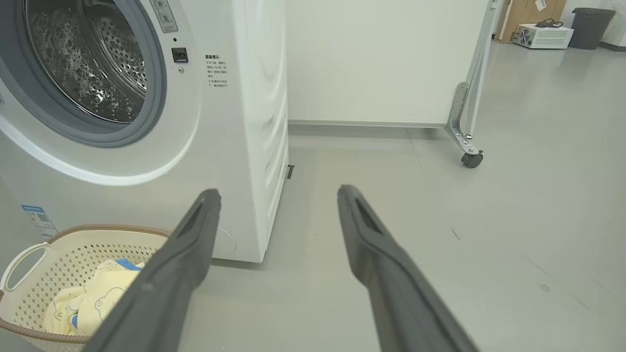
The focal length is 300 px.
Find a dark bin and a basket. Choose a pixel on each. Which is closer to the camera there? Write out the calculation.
Dark bin: pixel (594, 26), depth ≈ 233.9 cm
Basket: pixel (70, 260), depth ≈ 62.0 cm
Depths: 62.0 < 233.9
Closer: basket
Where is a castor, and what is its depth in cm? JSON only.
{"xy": [472, 159], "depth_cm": 96.9}
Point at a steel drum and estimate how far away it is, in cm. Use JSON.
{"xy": [89, 62], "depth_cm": 67.2}
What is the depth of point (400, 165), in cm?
101.6
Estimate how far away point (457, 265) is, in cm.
66.4
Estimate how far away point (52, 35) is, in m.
0.595
